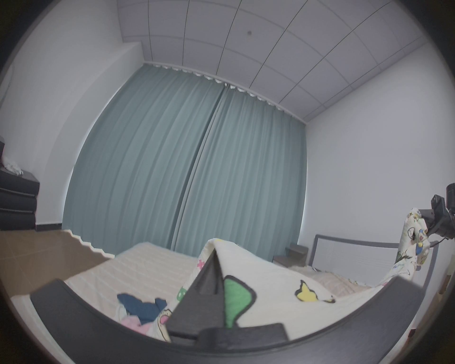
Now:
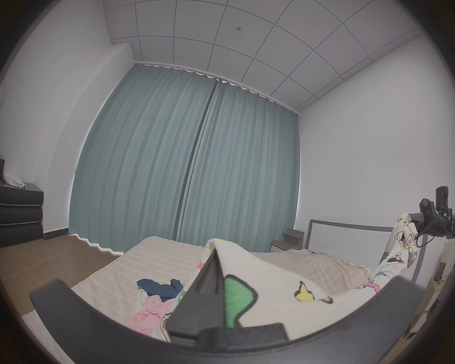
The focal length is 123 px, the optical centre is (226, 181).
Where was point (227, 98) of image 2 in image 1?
[234, 104]
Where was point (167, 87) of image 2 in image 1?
[174, 89]
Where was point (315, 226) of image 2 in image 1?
[320, 241]
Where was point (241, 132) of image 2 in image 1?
[247, 139]
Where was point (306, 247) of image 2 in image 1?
[310, 263]
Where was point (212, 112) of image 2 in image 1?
[218, 116]
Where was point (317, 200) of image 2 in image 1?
[324, 213]
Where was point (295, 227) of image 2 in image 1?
[299, 242]
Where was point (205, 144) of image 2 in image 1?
[208, 149]
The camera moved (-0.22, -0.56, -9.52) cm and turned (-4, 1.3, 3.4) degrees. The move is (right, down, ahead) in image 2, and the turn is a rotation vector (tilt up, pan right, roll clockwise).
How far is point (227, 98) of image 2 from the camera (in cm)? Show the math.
Match in image 1: (234, 104)
Lens distortion: too large to triangulate
Depth ≈ 171.9 cm
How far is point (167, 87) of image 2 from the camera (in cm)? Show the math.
Match in image 1: (174, 89)
Lens distortion: too large to triangulate
Depth ≈ 144.8 cm
